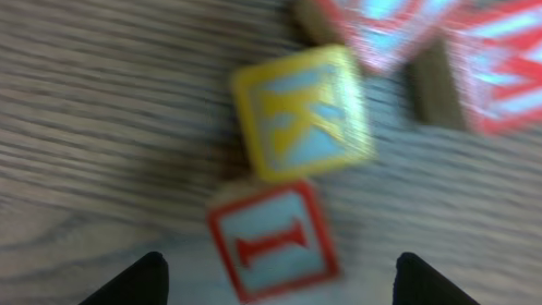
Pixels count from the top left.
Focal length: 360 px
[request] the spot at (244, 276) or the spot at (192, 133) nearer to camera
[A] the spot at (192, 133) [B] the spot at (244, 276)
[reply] B
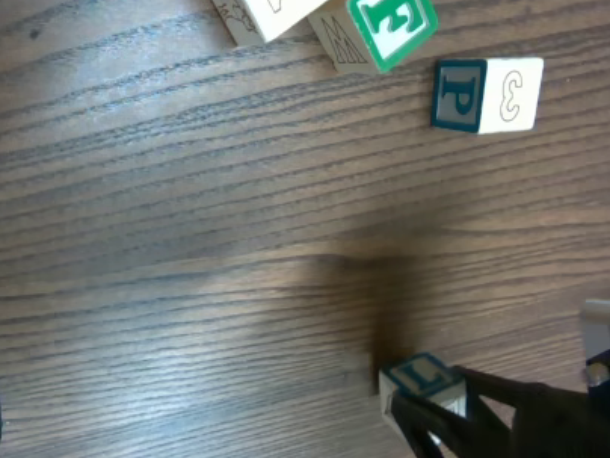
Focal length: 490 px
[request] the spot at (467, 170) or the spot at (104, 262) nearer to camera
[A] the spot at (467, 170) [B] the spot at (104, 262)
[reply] B
